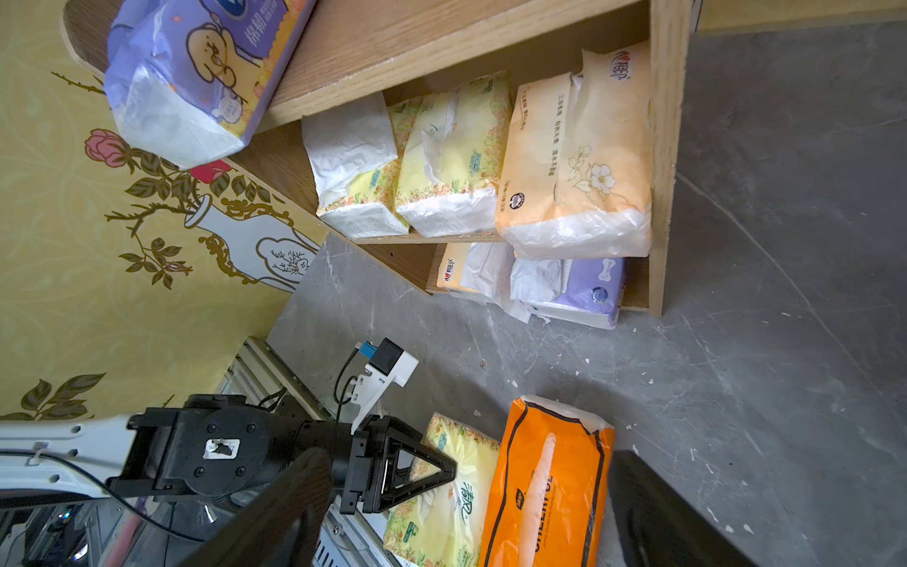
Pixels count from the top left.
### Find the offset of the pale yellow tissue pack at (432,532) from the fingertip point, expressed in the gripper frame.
32 millimetres to the left; 260 millimetres down; 119 millimetres forward

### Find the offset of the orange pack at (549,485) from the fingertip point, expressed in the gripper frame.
72 millimetres to the right; 175 millimetres down; 110 millimetres forward

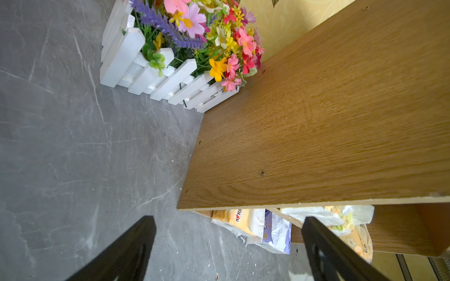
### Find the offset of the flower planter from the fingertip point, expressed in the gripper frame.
135 millimetres to the left; 68 millimetres up; 164 millimetres forward

